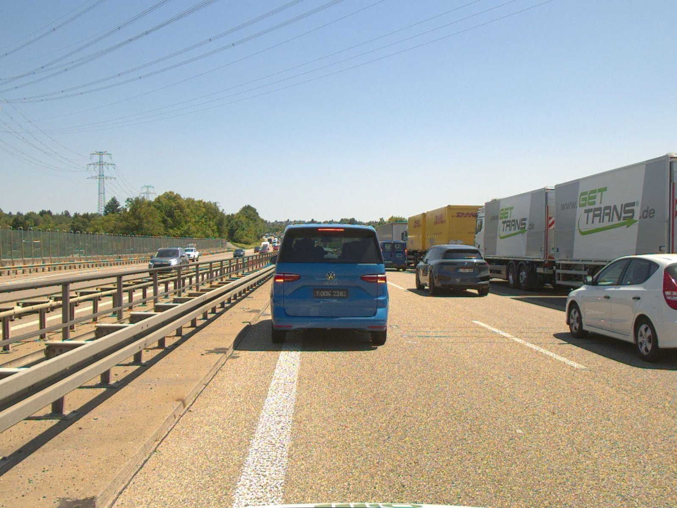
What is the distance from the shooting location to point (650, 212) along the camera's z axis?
16768 millimetres

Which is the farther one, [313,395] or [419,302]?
[419,302]

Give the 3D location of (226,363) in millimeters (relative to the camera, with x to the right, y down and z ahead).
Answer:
(-1490, 1381, 9064)

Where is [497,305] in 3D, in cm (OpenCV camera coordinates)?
(446, 137, 1926)

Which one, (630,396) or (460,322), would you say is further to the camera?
(460,322)

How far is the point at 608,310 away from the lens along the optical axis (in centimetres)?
1104

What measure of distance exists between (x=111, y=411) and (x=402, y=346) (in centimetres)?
563

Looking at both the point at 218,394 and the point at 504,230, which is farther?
the point at 504,230

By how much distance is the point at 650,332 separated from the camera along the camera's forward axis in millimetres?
9754

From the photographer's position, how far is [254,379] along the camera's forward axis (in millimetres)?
8028

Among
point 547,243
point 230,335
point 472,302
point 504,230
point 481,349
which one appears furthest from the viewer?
point 504,230

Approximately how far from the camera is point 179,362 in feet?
28.6

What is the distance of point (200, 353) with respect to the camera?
9434mm

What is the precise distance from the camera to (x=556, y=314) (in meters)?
16.7

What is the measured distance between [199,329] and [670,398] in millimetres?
7715

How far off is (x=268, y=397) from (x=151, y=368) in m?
1.87

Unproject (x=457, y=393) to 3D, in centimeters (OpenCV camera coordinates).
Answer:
(129, 145, 744)

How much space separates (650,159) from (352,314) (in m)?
10.1

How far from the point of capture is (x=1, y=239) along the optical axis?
52.0 meters

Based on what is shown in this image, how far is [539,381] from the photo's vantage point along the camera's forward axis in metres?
8.13

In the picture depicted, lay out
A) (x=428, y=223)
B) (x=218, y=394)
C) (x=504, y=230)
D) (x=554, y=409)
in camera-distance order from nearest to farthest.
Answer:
(x=554, y=409)
(x=218, y=394)
(x=504, y=230)
(x=428, y=223)

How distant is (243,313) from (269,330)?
2788mm

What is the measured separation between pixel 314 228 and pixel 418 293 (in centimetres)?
1421
